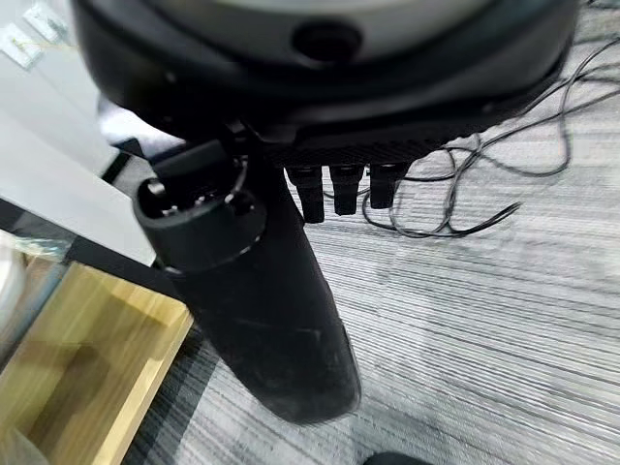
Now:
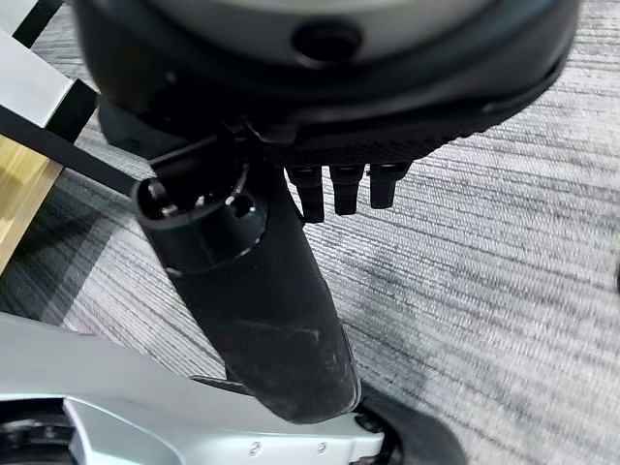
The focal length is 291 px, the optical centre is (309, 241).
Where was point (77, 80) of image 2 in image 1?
hidden
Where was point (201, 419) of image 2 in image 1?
out of view
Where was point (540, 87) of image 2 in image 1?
on the gripper
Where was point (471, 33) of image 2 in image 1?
on the gripper
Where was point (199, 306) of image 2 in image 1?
on the gripper
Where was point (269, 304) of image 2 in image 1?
on the gripper
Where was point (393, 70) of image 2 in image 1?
on the gripper
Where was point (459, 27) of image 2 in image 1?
on the gripper
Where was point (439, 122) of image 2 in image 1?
on the gripper
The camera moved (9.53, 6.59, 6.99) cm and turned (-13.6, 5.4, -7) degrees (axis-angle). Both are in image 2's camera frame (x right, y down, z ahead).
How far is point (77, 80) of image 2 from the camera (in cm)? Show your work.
Match in image 1: hidden, so can't triangulate
Depth ≈ 57.6 cm
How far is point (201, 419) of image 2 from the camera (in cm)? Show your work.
Match in image 1: out of view, so can't triangulate
Depth ≈ 12.2 cm
